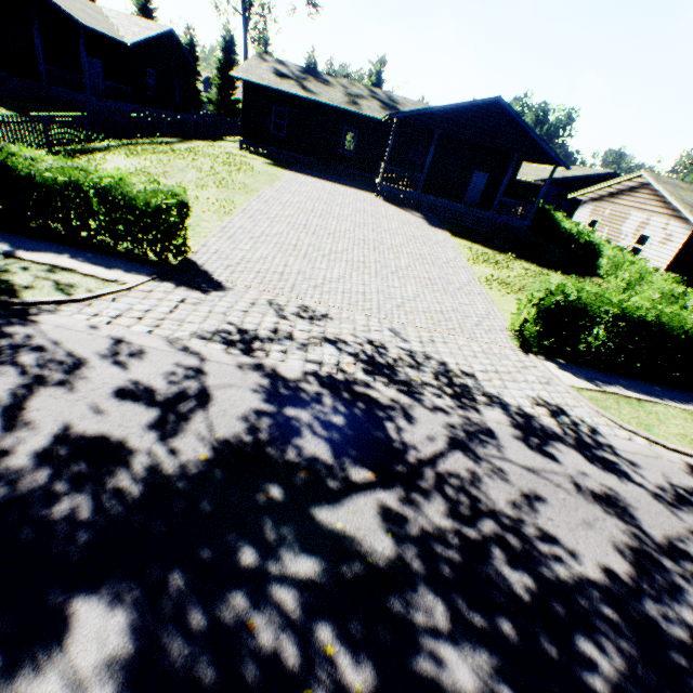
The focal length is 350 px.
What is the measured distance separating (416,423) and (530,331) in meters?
5.84

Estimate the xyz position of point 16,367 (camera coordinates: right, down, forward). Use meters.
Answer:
(-4.67, 0.30, 4.91)

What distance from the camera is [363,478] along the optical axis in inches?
187

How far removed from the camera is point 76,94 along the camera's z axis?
68.6ft

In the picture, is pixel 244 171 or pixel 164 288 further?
pixel 244 171

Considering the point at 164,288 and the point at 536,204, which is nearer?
the point at 164,288

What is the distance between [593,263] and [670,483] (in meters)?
17.9

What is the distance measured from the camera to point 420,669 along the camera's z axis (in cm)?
311

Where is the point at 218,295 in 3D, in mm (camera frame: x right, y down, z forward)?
(-3044, -1220, 8219)

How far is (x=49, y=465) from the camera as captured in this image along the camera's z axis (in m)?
3.84

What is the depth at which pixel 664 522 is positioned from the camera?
5418mm

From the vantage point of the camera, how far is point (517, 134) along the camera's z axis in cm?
2009

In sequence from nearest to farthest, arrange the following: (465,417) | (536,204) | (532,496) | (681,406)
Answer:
1. (532,496)
2. (465,417)
3. (681,406)
4. (536,204)

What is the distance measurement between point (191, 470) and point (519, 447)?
5287mm

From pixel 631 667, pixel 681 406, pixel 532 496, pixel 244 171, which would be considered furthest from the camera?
pixel 244 171

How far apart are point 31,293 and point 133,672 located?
654cm

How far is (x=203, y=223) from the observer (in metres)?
12.3

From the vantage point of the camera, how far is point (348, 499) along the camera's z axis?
173 inches

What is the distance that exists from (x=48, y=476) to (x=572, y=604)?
5.98 metres

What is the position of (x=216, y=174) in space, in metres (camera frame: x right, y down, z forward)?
(-6.24, -8.20, 16.56)

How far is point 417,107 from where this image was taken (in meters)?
26.5

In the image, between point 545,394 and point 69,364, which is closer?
point 69,364

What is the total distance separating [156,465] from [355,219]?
15.1 m
